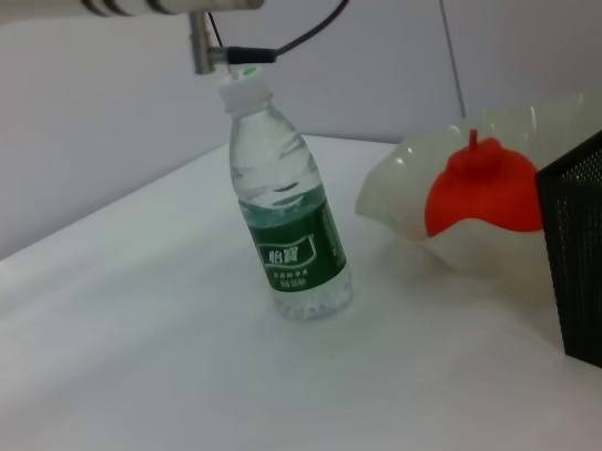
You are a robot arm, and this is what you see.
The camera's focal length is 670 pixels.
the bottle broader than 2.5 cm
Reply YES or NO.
YES
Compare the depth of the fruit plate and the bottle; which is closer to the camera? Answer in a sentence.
The bottle sits closer.
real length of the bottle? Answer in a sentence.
My estimate is 17.6 cm.
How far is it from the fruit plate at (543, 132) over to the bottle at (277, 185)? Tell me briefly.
roughly 24.6 cm
